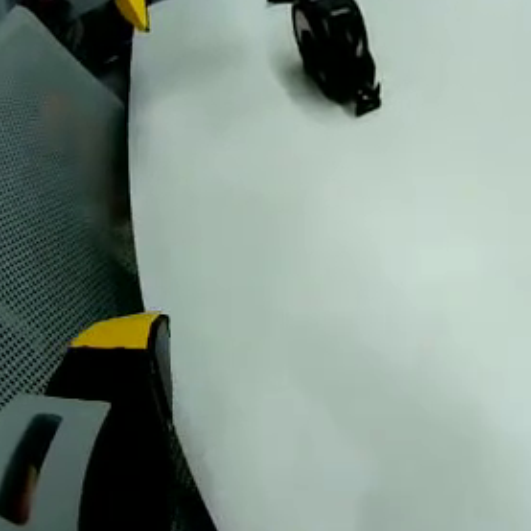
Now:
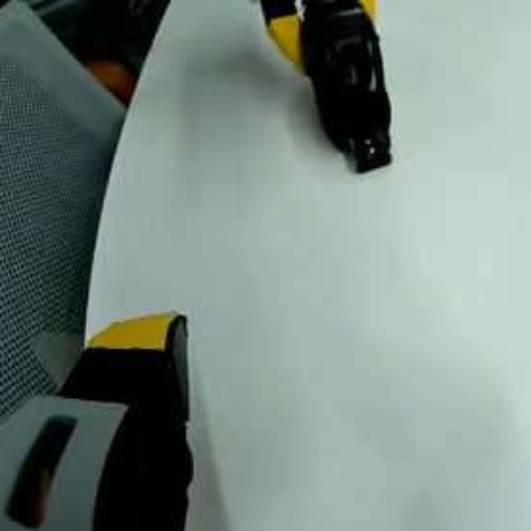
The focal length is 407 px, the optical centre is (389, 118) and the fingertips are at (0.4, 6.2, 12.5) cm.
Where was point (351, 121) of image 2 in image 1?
[345, 76]
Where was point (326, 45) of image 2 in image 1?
[323, 16]
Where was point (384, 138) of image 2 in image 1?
[373, 87]
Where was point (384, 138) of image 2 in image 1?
[373, 87]
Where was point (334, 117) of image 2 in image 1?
[330, 76]
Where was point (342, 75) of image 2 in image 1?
[340, 37]
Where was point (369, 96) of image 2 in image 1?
[356, 60]
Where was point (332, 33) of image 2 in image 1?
[325, 7]
